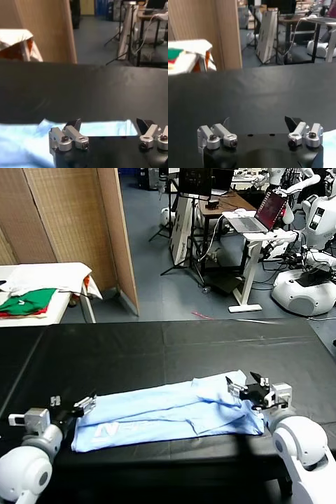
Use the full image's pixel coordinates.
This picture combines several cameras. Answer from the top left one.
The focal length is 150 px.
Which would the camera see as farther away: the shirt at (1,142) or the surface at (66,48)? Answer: The surface at (66,48)
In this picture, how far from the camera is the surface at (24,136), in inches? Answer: Around 12.2 in
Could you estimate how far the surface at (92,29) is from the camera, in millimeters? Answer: Around 4788 mm
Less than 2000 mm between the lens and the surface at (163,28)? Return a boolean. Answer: False
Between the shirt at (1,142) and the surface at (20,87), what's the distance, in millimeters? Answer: Around 200 mm
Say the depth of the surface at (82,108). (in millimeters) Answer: Around 372 mm
